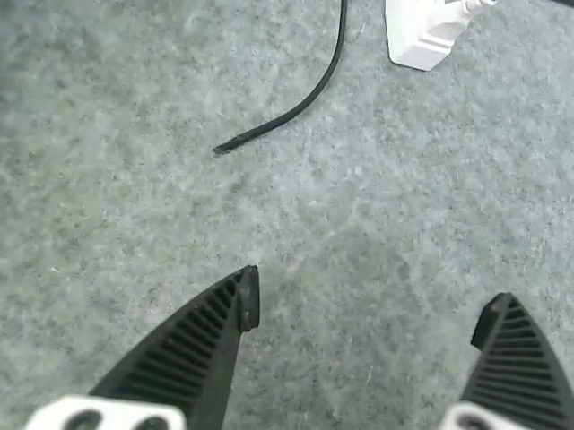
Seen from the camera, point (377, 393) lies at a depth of 170 millimetres.
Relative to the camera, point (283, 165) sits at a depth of 179 millimetres.
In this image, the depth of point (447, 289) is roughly 196 millimetres.
